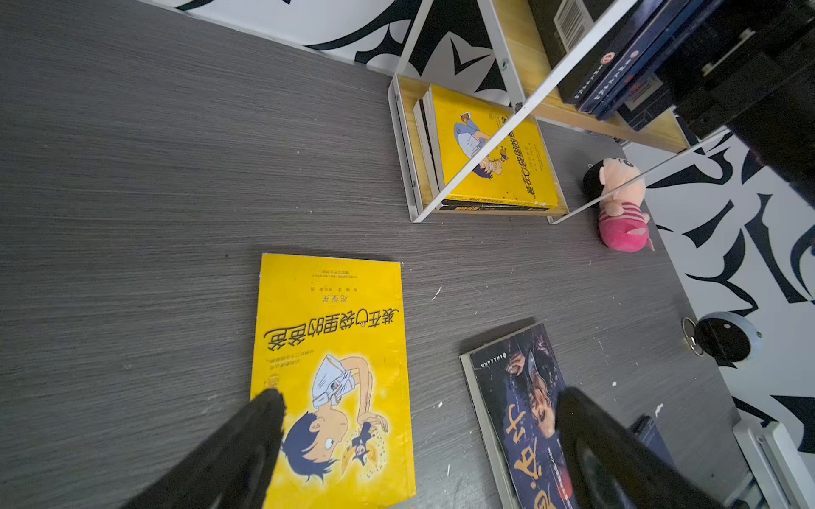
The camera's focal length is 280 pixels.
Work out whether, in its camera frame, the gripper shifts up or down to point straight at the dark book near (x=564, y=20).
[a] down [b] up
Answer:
b
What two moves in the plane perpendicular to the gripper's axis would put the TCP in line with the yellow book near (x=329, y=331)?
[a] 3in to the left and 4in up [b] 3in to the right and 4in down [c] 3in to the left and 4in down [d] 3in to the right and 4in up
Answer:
c
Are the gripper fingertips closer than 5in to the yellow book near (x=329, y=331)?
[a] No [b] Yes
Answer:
a
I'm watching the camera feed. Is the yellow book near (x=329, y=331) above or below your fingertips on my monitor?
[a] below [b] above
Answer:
b
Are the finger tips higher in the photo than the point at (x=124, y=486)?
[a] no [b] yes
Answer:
b
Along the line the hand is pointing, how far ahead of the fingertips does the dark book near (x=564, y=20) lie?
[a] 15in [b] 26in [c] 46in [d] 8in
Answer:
d
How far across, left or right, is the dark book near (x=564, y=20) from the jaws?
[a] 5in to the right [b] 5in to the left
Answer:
a
